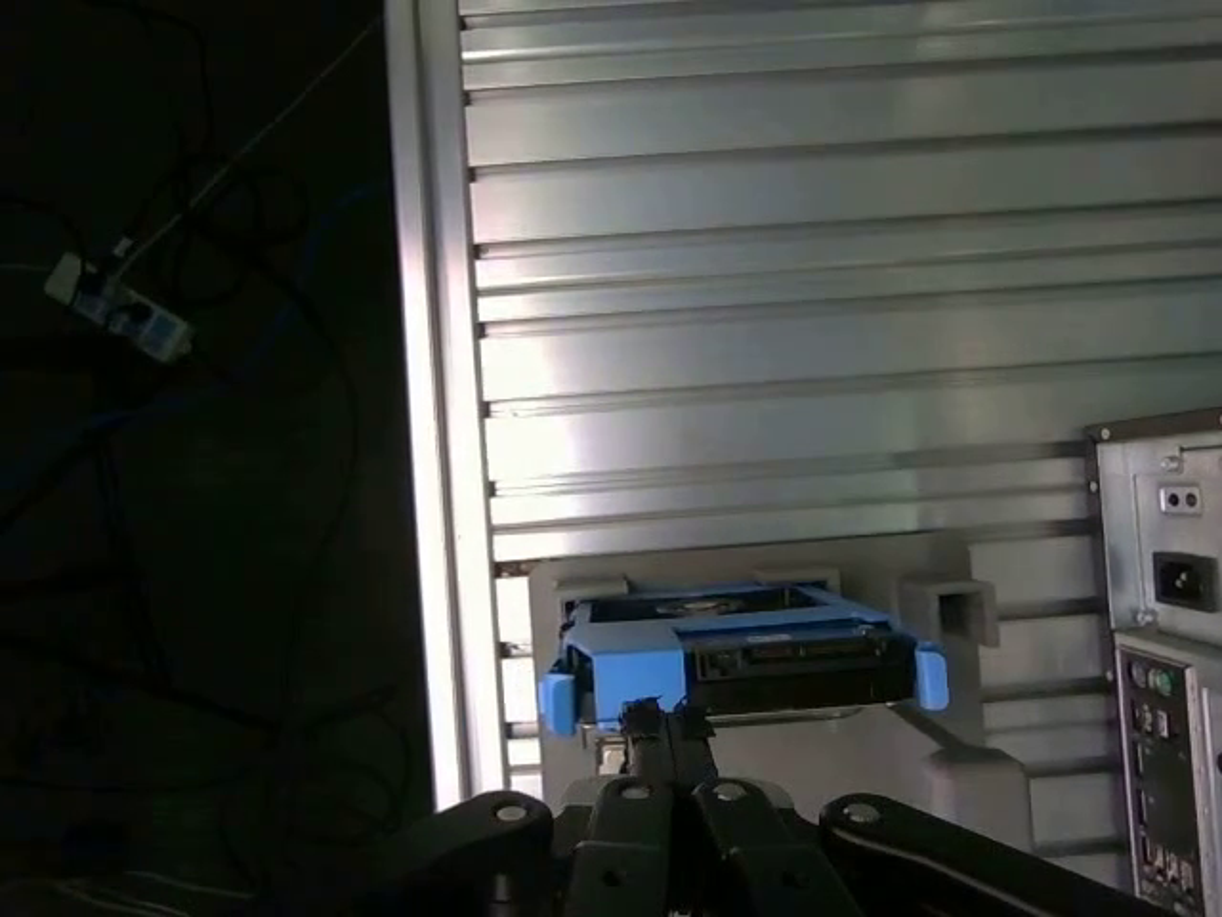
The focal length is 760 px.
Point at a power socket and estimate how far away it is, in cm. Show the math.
Location: (125, 314)
Edges: (54, 271), (188, 351)
Size in pixels = √((188 - 54)² + (351 - 271)²) = 156 px
Real size ≈ 22.2 cm
Distance from the camera = focal length × real size / size in pixels = 760 × 22.2 / 156 = 108.2 cm
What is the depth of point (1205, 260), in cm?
38.1
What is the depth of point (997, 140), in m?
0.38
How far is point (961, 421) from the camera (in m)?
0.38
